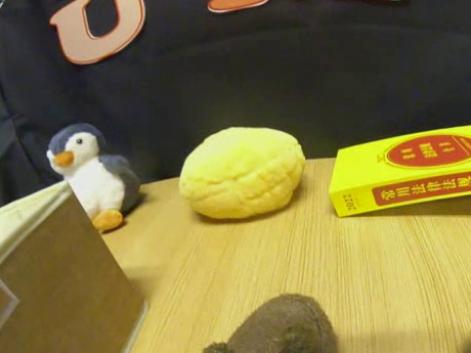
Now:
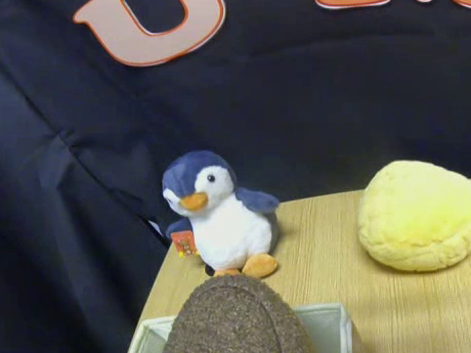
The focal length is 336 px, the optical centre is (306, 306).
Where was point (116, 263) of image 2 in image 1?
hidden
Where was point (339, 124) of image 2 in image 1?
[218, 111]
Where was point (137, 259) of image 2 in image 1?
hidden
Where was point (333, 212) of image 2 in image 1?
hidden
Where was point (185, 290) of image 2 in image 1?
hidden
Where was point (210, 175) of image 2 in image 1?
[79, 139]
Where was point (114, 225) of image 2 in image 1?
hidden
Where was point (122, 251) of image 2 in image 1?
hidden
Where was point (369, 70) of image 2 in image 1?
[245, 61]
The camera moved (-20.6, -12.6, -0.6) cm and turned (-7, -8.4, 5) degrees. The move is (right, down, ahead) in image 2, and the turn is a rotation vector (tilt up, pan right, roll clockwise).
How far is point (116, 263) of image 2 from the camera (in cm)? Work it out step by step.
In image 1: hidden, so can't triangulate
Depth by eye: about 81.5 cm
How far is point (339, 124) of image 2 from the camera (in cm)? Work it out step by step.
In image 1: (218, 111)
Lens distortion: too large to triangulate
Depth by eye: about 53.8 cm
